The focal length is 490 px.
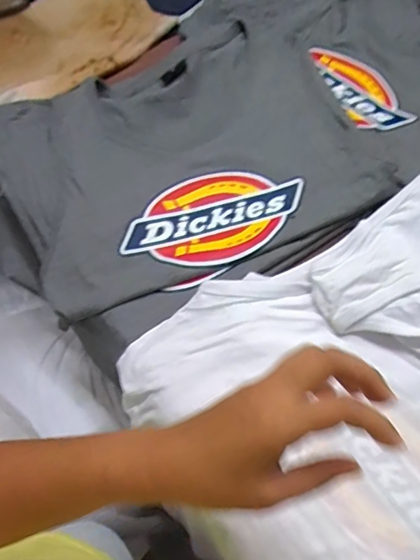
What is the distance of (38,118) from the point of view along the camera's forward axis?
78.0cm

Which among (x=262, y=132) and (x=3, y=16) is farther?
(x=3, y=16)

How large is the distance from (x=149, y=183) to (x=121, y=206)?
51 millimetres

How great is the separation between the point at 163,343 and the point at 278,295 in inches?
5.38

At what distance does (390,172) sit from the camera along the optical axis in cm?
59.5

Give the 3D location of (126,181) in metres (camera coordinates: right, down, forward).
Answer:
(-0.113, -0.134, 0.676)

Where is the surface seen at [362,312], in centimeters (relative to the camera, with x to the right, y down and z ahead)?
(15.6, 3.4, 49.6)

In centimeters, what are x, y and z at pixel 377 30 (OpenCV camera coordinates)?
(26.8, -40.0, 79.2)

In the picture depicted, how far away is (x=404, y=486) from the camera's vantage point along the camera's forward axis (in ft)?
1.46

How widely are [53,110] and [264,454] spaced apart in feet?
2.28

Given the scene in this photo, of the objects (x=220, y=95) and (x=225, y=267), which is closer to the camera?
(x=225, y=267)

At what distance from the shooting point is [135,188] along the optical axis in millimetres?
668

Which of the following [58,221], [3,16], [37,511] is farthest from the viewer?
[3,16]

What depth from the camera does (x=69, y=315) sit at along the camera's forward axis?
23.91 inches

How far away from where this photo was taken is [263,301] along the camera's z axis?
52.1 centimetres

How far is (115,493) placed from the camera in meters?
0.27

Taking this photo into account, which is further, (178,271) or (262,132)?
(262,132)

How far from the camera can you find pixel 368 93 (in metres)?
0.73

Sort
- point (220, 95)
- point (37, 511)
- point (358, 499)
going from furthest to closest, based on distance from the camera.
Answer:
point (220, 95) > point (358, 499) > point (37, 511)

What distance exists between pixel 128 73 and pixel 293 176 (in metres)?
0.40

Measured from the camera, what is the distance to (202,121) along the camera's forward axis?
2.338 feet

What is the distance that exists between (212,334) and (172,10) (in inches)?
30.26

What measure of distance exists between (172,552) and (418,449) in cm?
66.6
